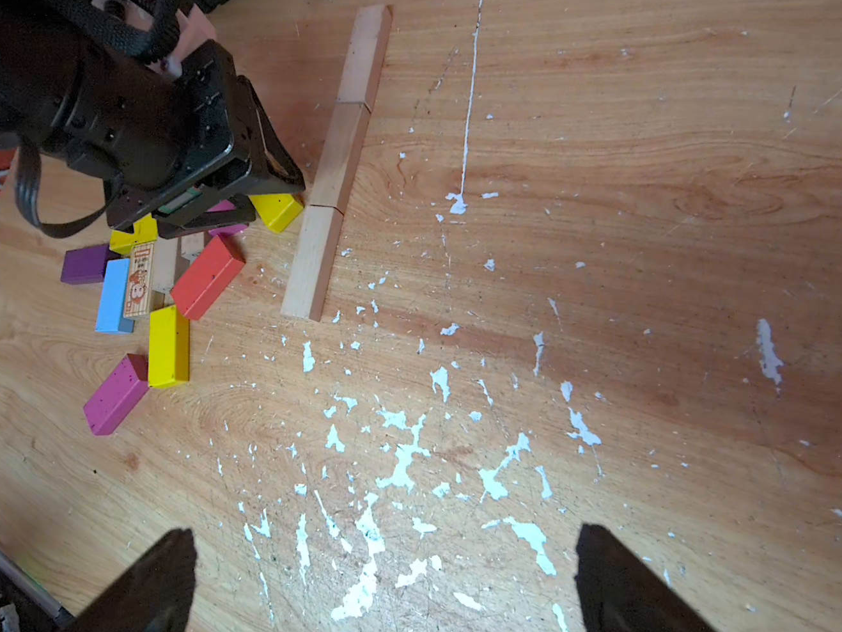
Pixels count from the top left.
Input: Determine which is closer to the fingertips between the red block near column 218, row 263 and the blue block near column 112, row 324. Answer in a sentence.
Output: Relative to the fingertips, the closer of the red block near column 218, row 263 and the blue block near column 112, row 324 is the red block.
Input: what's the side-to-side gap from the fingers to the magenta block near column 125, row 386
[metres] No need to be exact. Answer in a sentence.
Output: With respect to the gripper tips, the lateral displacement of the magenta block near column 125, row 386 is 0.21 m left.
Input: You're trying to reach the yellow block near column 167, row 324. Move left or right? Answer in a sentence.
Output: The yellow block near column 167, row 324 is positioned to the gripper's left.
Input: remaining fingertip advance to the magenta block near column 125, row 386 (metres)? No need to be exact. Answer in a sentence.
Output: To be level with the magenta block near column 125, row 386, the gripper must still advance 0.22 m.
